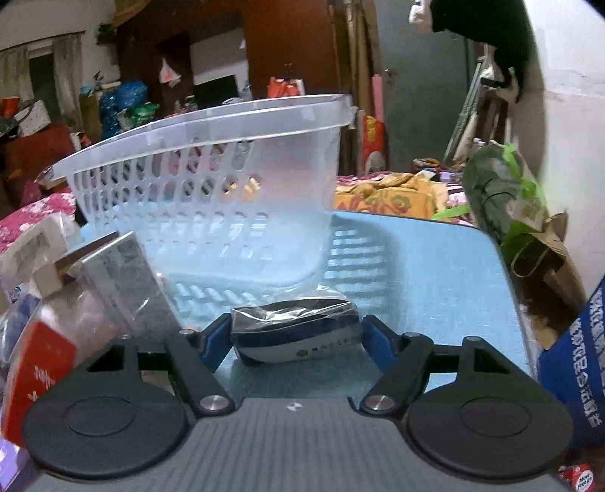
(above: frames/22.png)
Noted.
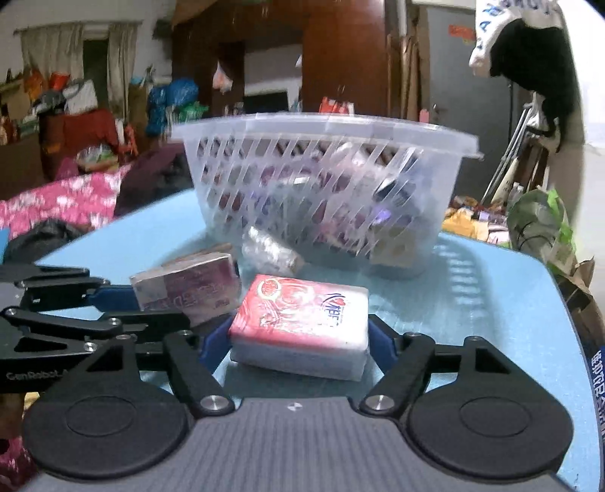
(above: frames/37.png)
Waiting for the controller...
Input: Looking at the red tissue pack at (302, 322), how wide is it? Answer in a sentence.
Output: The estimated width of the red tissue pack at (302, 322) is 0.060 m.
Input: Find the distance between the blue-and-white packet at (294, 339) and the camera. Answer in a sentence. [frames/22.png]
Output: Relative to the camera, the blue-and-white packet at (294, 339) sits at a depth of 0.120 m.
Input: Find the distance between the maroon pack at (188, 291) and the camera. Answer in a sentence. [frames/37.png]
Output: The distance between the lens and the maroon pack at (188, 291) is 0.164 m.
